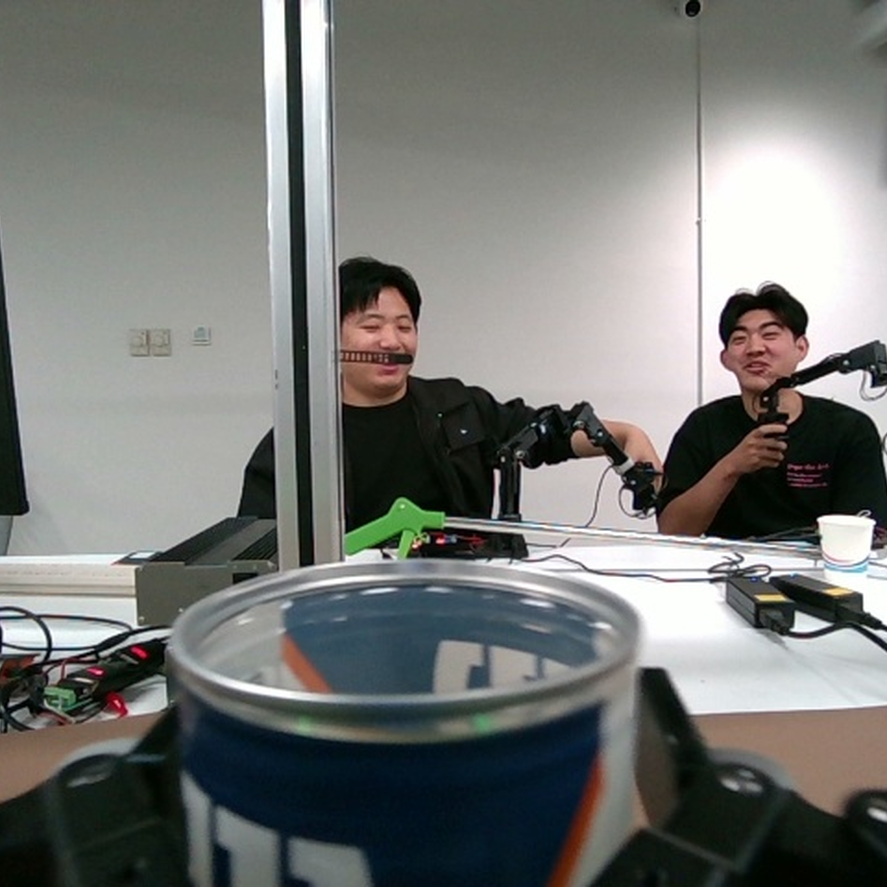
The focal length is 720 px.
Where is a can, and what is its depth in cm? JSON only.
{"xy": [398, 721], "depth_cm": 9.3}
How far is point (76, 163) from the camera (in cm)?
319.3
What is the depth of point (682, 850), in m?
0.09
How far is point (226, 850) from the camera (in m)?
0.09
